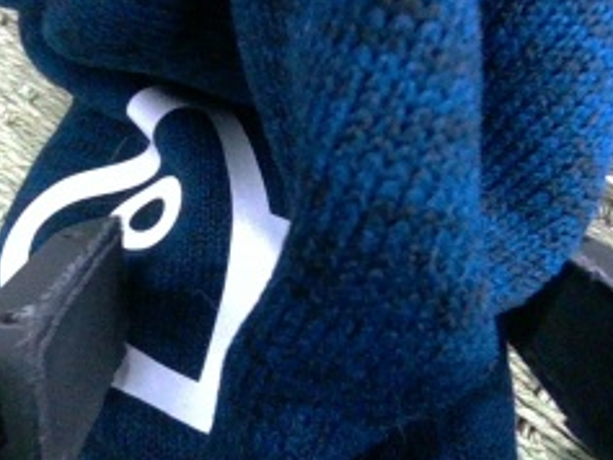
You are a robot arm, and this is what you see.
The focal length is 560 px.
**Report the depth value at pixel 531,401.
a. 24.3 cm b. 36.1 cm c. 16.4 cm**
c. 16.4 cm

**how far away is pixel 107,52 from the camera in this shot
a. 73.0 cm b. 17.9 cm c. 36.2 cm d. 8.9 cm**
d. 8.9 cm

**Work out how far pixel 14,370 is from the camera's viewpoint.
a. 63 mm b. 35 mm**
a. 63 mm

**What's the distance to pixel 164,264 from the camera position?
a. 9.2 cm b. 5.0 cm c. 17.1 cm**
a. 9.2 cm

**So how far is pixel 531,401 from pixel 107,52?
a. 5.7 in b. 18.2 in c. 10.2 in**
a. 5.7 in

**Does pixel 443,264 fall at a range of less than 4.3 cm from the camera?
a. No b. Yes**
a. No

